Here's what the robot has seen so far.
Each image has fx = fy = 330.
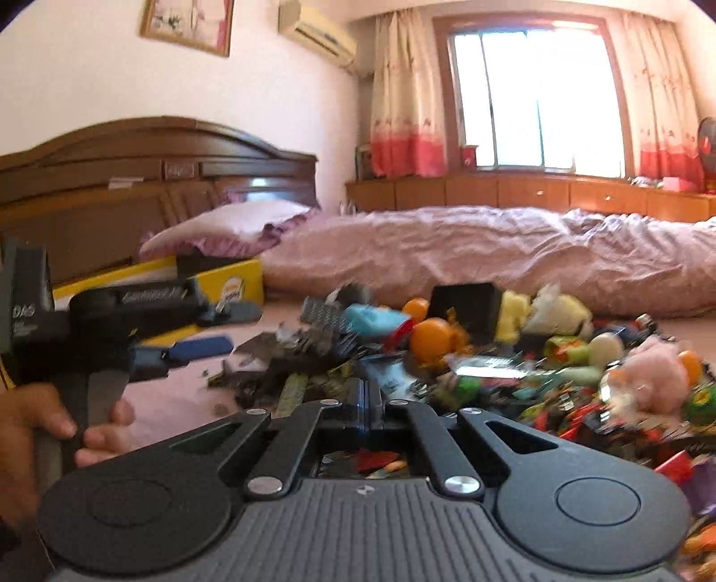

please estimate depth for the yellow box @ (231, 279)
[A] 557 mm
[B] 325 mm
[A]
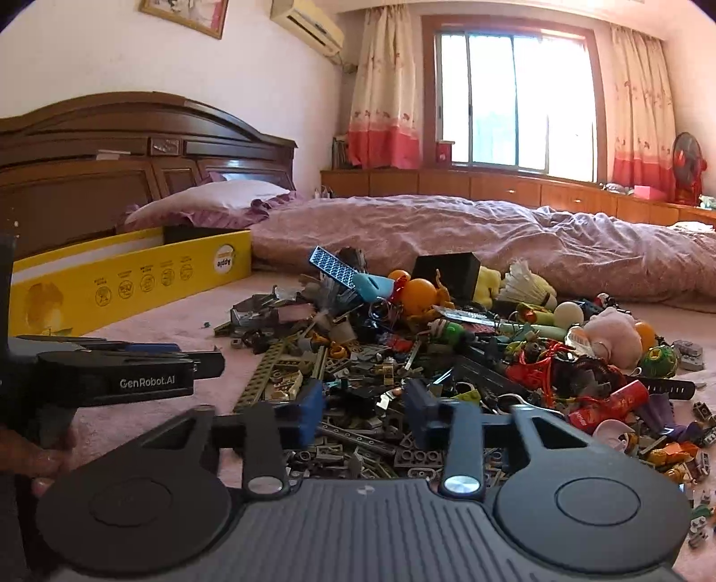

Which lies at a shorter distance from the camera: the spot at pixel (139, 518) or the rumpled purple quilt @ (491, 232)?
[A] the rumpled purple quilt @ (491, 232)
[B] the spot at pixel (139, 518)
[B]
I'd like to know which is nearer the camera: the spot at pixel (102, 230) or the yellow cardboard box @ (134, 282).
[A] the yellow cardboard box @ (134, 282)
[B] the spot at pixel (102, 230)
[A]
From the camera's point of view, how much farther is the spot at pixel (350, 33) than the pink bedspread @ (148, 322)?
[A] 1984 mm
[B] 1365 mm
[A]
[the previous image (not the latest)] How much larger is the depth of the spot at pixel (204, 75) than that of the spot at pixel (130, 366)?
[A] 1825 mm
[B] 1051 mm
[B]
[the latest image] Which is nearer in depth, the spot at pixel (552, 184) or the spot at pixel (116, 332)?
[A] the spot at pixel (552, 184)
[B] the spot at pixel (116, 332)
[B]
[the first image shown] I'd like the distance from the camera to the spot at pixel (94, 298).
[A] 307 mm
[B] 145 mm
[B]
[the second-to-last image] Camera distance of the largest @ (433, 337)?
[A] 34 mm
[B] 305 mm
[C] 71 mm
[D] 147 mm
[B]
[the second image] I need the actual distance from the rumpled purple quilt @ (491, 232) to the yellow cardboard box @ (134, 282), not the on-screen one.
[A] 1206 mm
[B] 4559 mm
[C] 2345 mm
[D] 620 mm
[D]
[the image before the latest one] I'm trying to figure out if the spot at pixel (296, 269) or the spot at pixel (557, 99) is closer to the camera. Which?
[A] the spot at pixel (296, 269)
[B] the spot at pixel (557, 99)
[A]
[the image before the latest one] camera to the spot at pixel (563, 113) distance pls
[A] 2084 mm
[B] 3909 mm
[A]
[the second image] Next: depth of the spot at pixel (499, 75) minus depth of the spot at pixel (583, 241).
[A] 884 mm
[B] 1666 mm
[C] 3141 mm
[B]
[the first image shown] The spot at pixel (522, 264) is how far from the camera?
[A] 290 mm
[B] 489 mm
[B]
